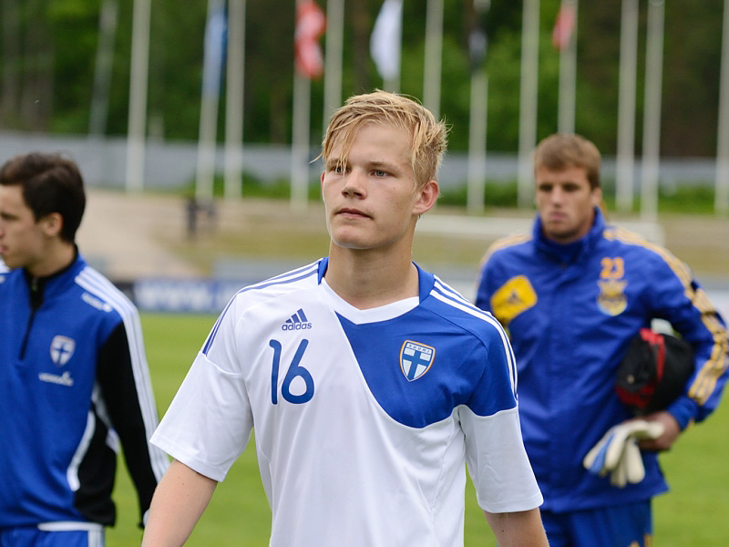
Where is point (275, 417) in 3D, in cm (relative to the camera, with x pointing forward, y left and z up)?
(277, 22, -36)

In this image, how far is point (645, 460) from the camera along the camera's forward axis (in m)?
4.70

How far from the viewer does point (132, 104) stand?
44995 mm

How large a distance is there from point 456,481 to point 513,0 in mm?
55360

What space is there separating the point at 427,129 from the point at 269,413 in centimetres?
82

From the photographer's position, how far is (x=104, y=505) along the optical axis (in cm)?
401

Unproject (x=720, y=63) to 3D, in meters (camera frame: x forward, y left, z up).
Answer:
(57.78, -18.56, 10.95)

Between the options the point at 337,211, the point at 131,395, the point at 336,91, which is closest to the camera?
the point at 337,211

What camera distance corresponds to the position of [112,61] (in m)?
56.6

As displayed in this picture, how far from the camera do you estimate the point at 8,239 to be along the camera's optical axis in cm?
405

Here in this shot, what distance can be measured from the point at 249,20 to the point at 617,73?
19.0 m

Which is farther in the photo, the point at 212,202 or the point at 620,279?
the point at 212,202

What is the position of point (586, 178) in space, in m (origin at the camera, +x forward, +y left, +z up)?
(4.72, -0.94, 0.41)

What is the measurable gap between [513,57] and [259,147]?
12.7m

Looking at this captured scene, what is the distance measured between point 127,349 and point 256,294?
1.26 metres

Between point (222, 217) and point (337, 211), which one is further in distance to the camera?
point (222, 217)

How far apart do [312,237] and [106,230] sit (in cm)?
720

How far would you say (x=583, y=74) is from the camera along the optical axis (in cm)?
5689

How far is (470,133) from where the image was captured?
52335mm

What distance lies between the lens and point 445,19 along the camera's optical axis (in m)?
56.3

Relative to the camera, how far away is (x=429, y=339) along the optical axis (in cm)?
281

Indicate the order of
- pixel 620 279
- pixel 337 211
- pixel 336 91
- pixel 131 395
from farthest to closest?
1. pixel 336 91
2. pixel 620 279
3. pixel 131 395
4. pixel 337 211
